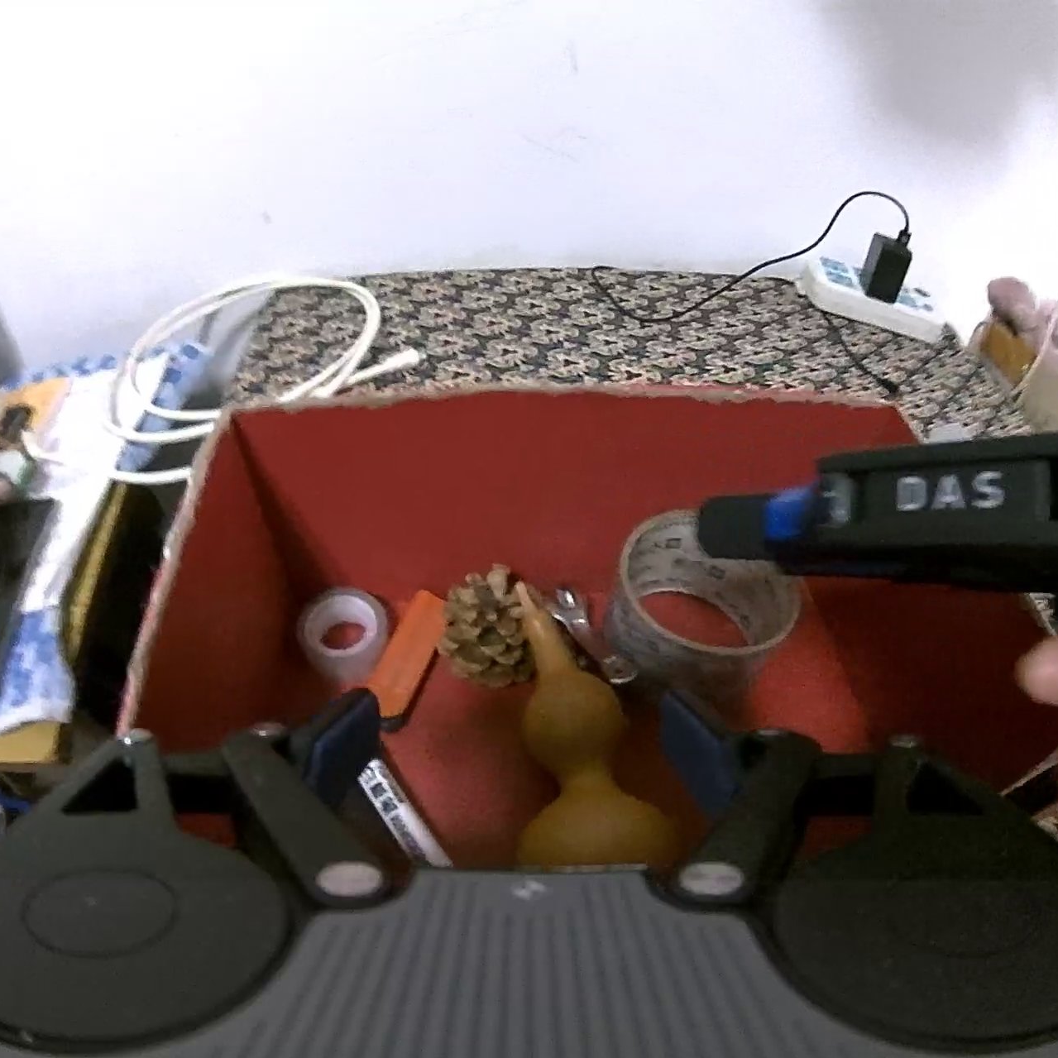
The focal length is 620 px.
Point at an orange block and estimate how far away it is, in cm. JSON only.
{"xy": [403, 654], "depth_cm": 27.4}
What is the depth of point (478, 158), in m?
0.494
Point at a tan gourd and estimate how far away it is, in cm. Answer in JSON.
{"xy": [581, 745], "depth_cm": 22.3}
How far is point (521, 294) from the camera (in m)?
0.545
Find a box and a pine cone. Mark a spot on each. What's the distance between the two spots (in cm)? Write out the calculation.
Box: at (316, 530), depth ≈ 26.1 cm
Pine cone: at (485, 625), depth ≈ 25.7 cm
Difference in the image plane ≈ 8.6 cm
Depth difference = 26.1 − 25.7 = 0.4 cm
Straight-line distance = √(difference in the image plane² + depth difference²) = √(8.6² + 0.4²) = 8.6 cm
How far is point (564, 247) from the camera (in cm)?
57.7
